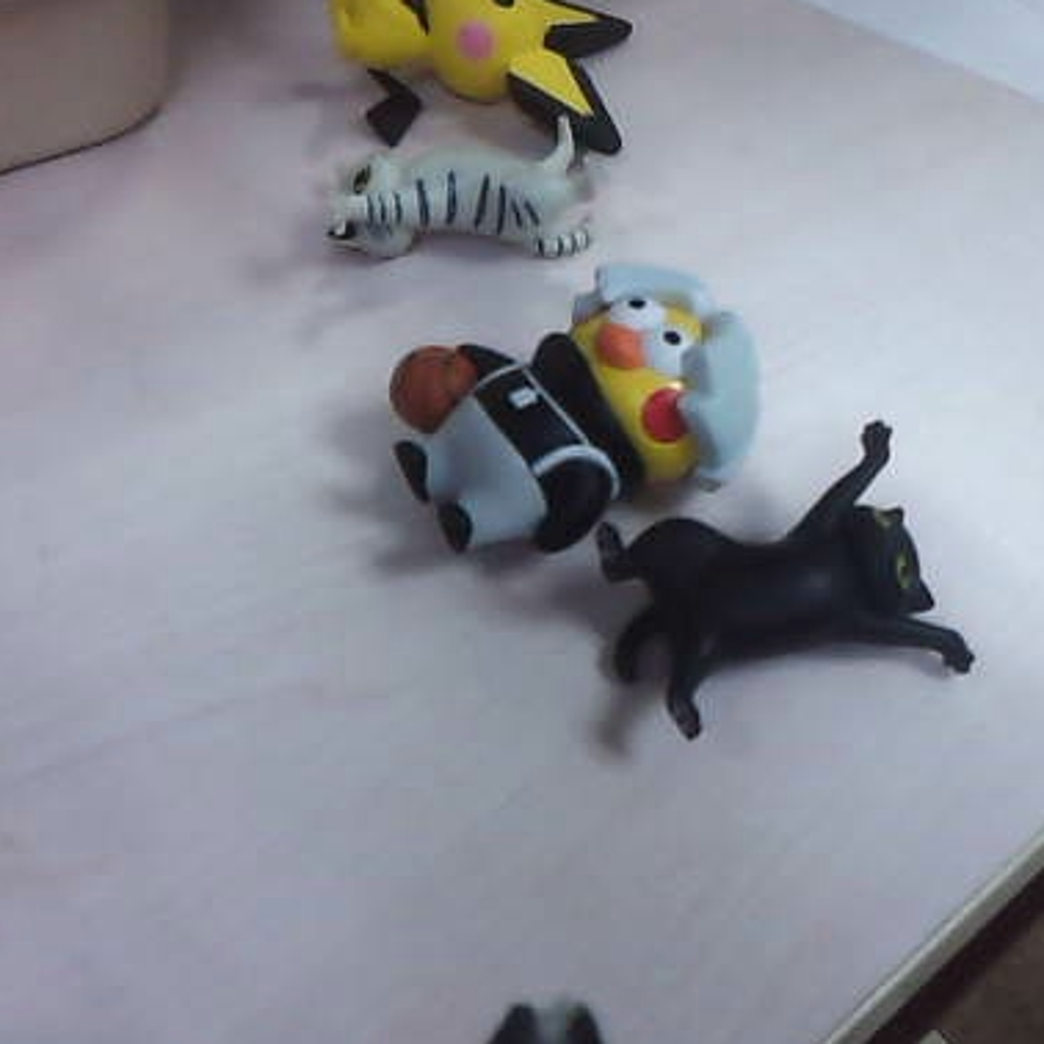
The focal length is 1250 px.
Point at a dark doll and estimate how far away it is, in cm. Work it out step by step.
Pixel: (841, 578)
Endpoints: (614, 656), (913, 548)
Size in the image = √((913 - 614)² + (656 - 548)²) = 318 px
True size ≈ 5.1 cm
Depth = focal length · true size / size in the image = 1250 · 5.1 / 318 = 20.0 cm
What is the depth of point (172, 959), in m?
0.167
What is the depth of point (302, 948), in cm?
16.9
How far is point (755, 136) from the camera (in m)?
0.302
